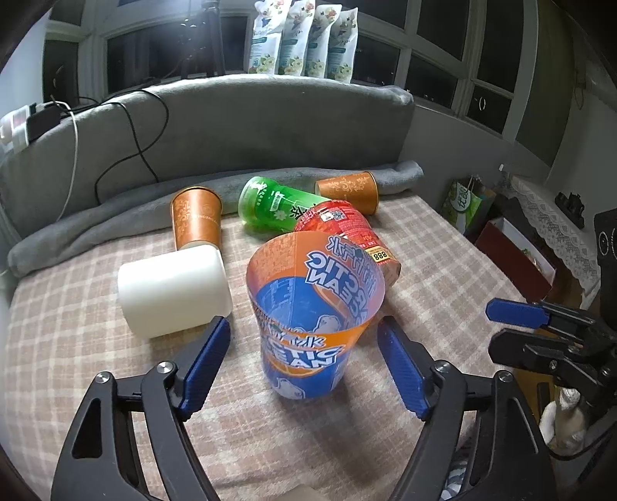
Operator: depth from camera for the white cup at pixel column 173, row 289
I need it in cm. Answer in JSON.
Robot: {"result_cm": 16.7}
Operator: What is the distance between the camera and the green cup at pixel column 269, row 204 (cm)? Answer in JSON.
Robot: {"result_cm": 28.4}
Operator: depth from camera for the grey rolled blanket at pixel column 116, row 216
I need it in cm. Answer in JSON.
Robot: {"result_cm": 26.5}
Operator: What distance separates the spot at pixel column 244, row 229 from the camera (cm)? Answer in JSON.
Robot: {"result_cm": 32.2}
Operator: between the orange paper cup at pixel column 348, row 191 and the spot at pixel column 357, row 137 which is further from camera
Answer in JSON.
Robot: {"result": "spot at pixel column 357, row 137"}
